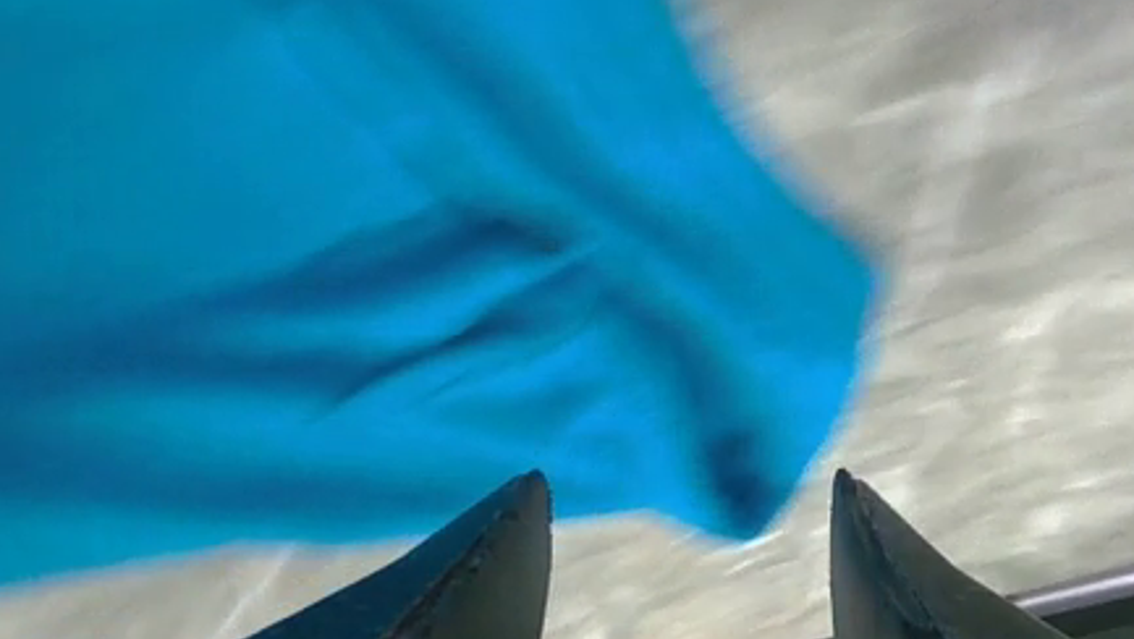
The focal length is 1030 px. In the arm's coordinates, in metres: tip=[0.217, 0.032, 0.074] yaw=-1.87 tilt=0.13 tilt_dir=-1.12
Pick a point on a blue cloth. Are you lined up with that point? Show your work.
Blue cloth: pixel (315, 195)
Where the gripper would land: (665, 231)
Gap right in the image: about -0.061 m
Gap up in the image: about 0.012 m
Image right, in the arm's axes = (cos(yaw), sin(yaw)) = (cos(-1.87), sin(-1.87)) = (-0.295, -0.956)
Image up, in the arm's axes = (-sin(yaw), cos(yaw)) = (0.956, -0.295)
Move = gap right * image right + gap up * image up = -0.061 * (-0.295, -0.956) + 0.012 * (0.956, -0.295) = (0.029, 0.055) m
Goal = tip + move = (0.217, 0.032) + (0.029, 0.055) = (0.246, 0.087) m
Distance to move = sqrt(0.029^2 + 0.055^2) = 0.062 m
Lined up (within 0.02 m)? 0.062 >= 0.02, so no
